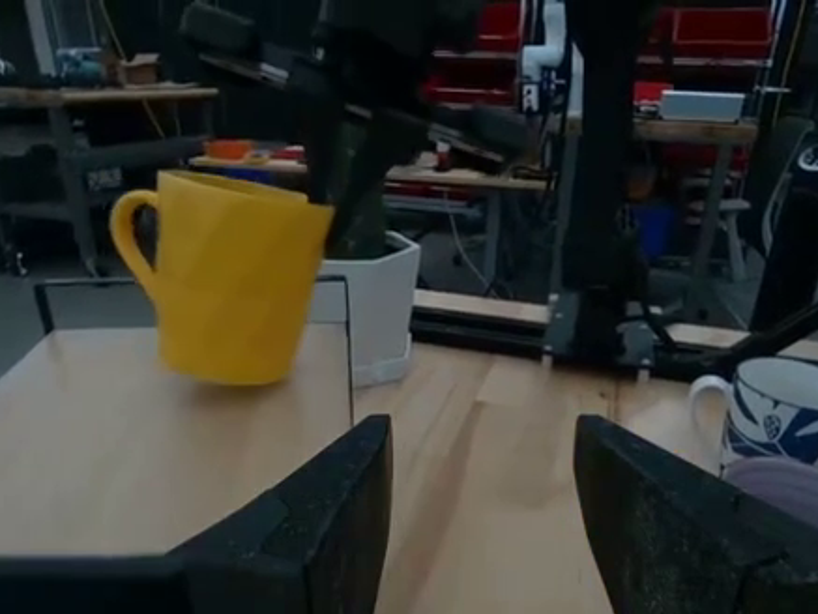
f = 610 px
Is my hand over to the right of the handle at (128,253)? Yes
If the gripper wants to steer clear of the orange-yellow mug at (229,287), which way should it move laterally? Right
